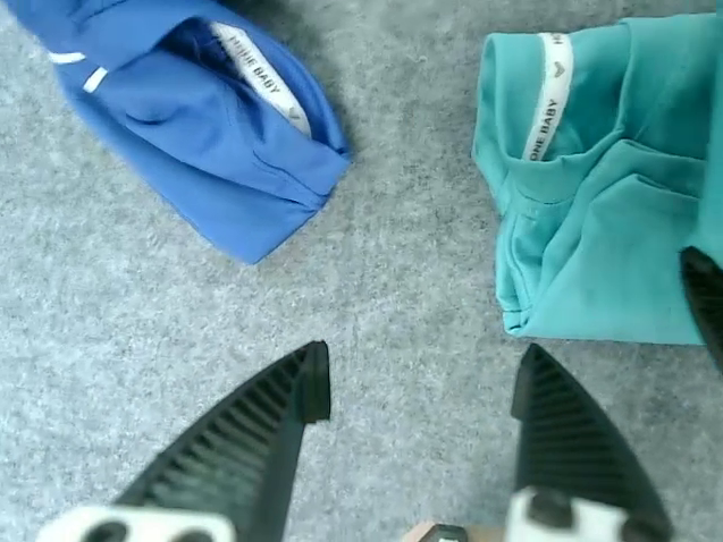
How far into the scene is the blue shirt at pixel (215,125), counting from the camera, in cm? Around 18.2 centimeters.
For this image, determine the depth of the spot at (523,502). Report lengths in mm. About 78 millimeters from the camera.
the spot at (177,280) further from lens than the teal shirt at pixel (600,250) yes
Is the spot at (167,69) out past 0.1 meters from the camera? yes
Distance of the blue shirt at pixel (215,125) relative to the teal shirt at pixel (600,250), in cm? I'd say 14.6 centimeters.
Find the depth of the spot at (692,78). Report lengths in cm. About 17.9 centimeters.
